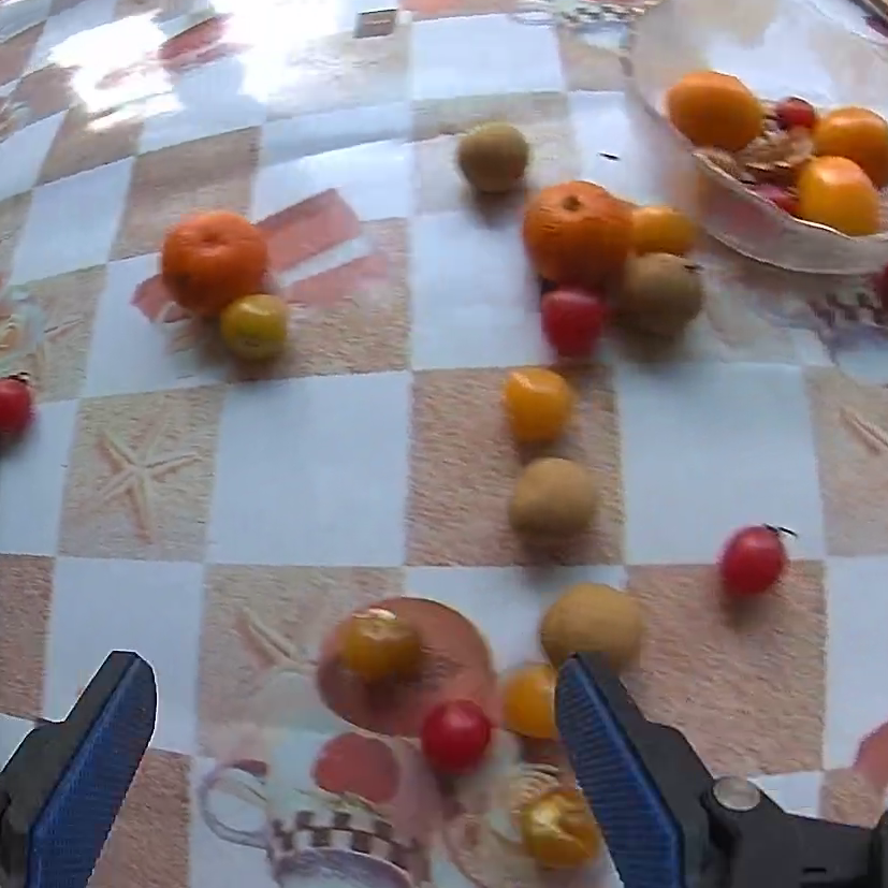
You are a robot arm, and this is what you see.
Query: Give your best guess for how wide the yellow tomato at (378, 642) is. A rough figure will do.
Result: 1 inch
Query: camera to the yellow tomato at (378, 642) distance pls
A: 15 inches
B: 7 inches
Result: B
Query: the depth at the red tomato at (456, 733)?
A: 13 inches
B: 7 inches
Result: B
